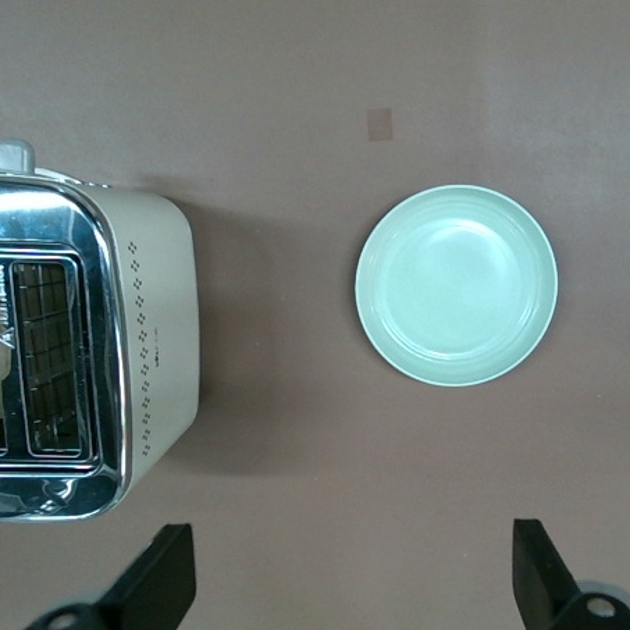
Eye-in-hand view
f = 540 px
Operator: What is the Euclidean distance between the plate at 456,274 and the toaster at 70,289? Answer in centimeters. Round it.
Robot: 34 centimeters
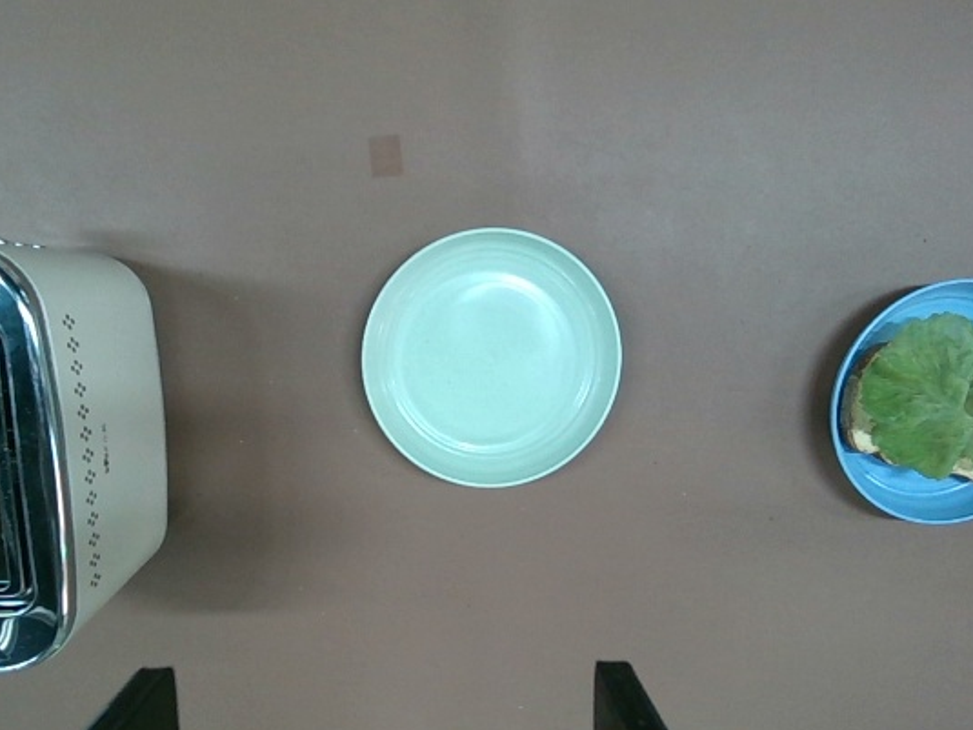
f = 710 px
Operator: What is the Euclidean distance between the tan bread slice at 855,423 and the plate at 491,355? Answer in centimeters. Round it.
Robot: 30 centimeters
